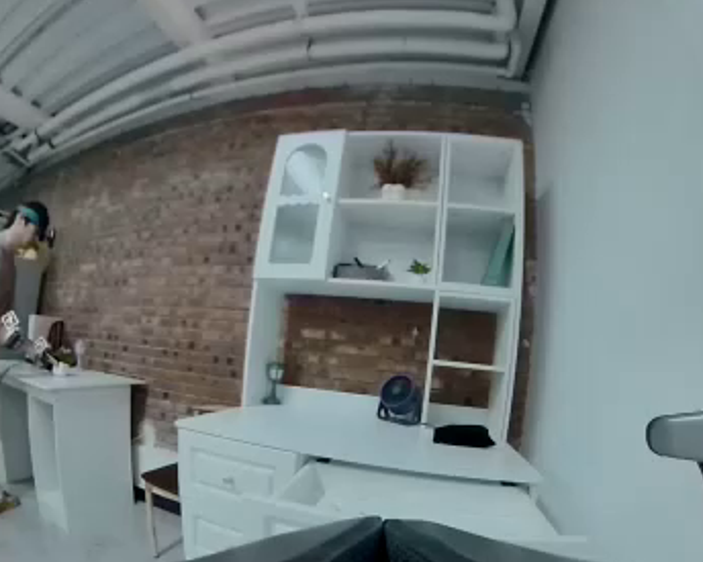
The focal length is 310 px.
(1) Could you tell me how far apart pixel (305, 303) and pixel (219, 170) really are?
[A] 2.00m
[B] 8.15m
[C] 0.99m
[D] 4.04m
Solution: [C]
(2) Could you tell me how far apart pixel (129, 401) and pixel (442, 401) really are?
[A] 1.65m
[B] 0.76m
[C] 0.35m
Solution: [A]
(3) Could you tell me how far apart pixel (417, 475) and pixel (144, 403) really are?
[A] 2.85m
[B] 0.97m
[C] 4.88m
[D] 1.66m
Solution: [D]
(4) How far off is pixel (471, 289) from whoever took this picture?
[A] 0.53m
[B] 1.04m
[C] 0.27m
Solution: [B]
(5) What is the depth value of pixel (442, 401)?
[A] 0.85m
[B] 1.23m
[C] 1.77m
[D] 0.59m
Solution: [B]
(6) Say the depth of pixel (129, 401).
[A] 1.43m
[B] 2.18m
[C] 0.94m
Solution: [A]
